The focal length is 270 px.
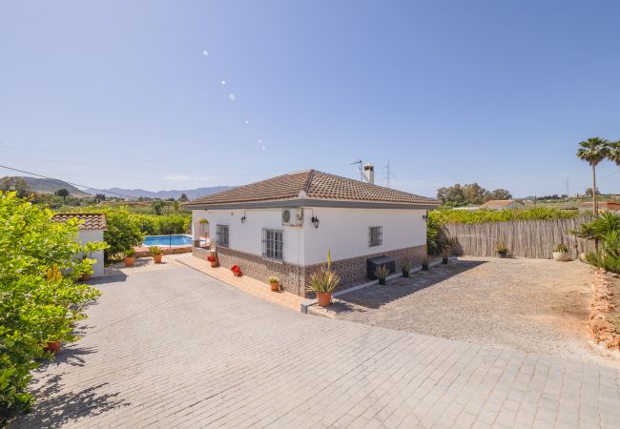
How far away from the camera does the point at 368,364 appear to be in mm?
5969

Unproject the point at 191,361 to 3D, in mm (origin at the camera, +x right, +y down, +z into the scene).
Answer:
(-2712, 3366, 6266)

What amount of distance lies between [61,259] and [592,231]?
19.9 metres

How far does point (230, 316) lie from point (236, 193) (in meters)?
9.53

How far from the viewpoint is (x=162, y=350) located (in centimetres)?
686

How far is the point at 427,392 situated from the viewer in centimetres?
498

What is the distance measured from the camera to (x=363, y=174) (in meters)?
20.7

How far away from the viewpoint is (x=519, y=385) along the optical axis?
5059 millimetres

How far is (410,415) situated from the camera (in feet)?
14.5

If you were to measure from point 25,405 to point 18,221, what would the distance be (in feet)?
9.55

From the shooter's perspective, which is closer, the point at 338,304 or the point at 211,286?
the point at 338,304

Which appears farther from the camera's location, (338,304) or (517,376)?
(338,304)

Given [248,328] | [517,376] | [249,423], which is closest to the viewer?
[249,423]

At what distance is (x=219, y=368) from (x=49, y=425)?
2697 mm

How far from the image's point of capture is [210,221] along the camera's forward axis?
59.4ft

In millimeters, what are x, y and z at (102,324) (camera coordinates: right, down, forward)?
(-6452, 3426, 8531)

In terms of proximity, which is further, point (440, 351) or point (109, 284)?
point (109, 284)

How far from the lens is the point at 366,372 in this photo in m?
5.69

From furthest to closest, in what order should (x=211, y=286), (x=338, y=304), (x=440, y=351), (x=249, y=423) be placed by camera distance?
1. (x=211, y=286)
2. (x=338, y=304)
3. (x=440, y=351)
4. (x=249, y=423)

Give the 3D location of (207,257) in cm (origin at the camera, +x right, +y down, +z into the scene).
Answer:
(-664, 281, 1777)

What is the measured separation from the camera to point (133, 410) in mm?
4645

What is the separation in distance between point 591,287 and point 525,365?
8389 mm

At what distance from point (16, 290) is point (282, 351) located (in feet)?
16.5
